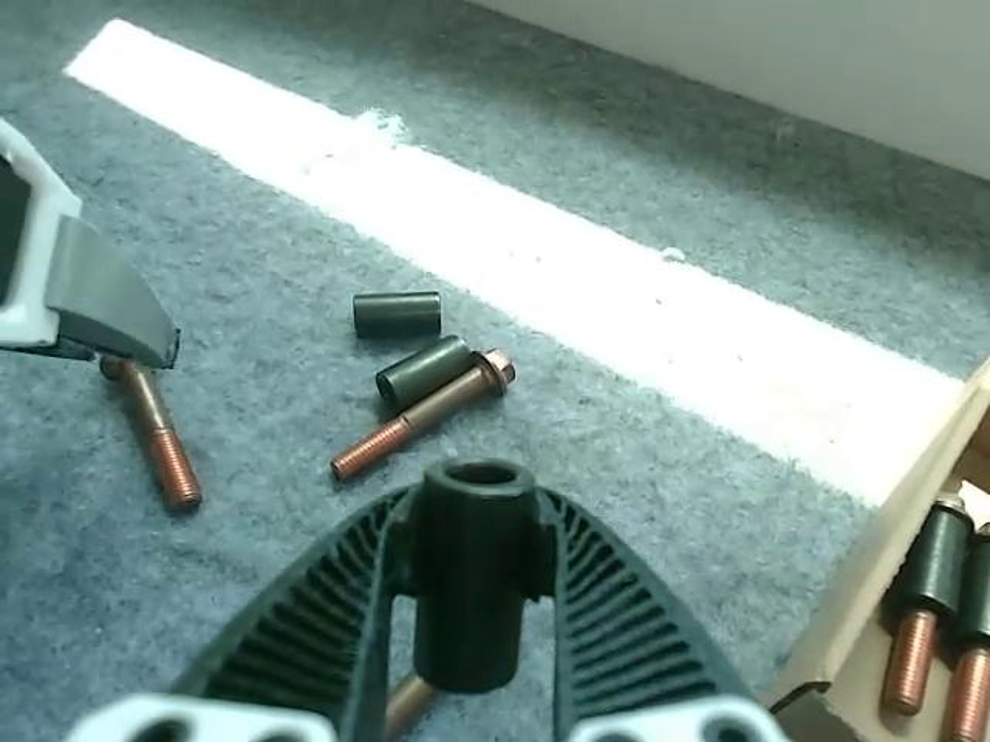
### How long would the loose sleeve at x=398, y=314 be if I held it up to a ruler?
34mm.

### From the camera's point of view, which is nearer: the black sleeve at x=467, y=594 or the loose sleeve at x=398, y=314?
The black sleeve.

### How wide does the loose sleeve at x=398, y=314 measure?
18mm.

